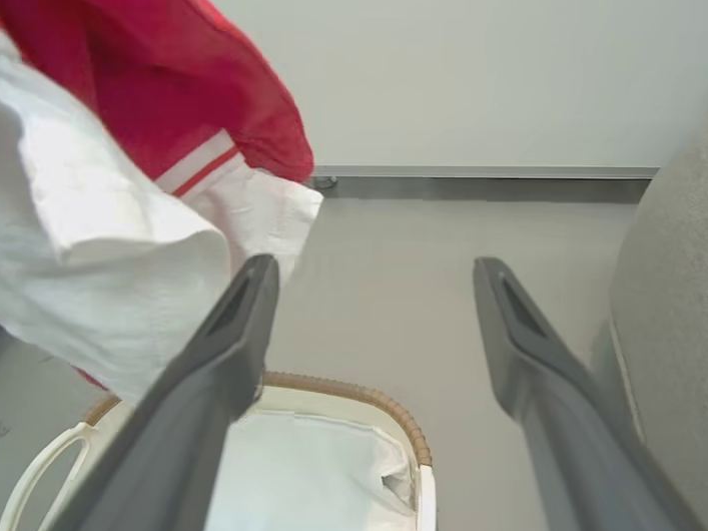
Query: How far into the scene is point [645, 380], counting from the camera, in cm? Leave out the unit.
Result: 37.0
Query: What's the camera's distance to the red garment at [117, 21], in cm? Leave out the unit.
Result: 13.0
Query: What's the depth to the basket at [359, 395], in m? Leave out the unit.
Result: 0.403
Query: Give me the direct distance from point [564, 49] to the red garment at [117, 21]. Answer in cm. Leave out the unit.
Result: 56.5
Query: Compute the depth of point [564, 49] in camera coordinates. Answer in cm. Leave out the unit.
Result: 56.1
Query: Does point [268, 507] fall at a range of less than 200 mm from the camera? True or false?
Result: False
